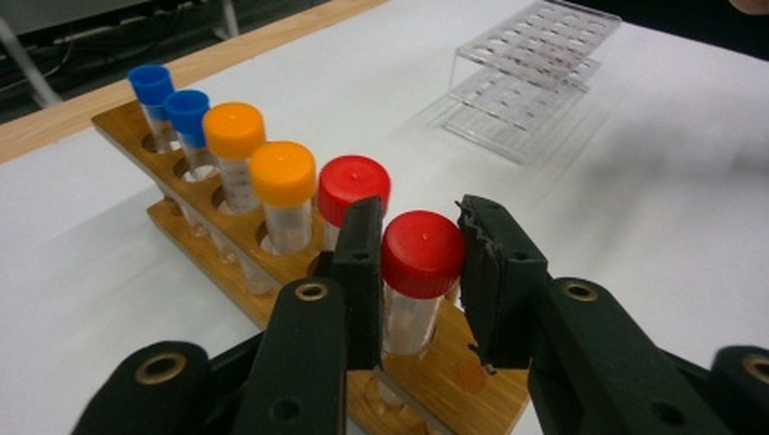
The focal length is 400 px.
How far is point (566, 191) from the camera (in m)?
0.303
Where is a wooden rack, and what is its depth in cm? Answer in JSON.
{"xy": [463, 401], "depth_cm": 11.7}
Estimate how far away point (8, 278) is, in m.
0.237
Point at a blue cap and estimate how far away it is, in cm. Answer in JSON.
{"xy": [185, 104], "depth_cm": 15.8}
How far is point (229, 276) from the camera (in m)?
0.224
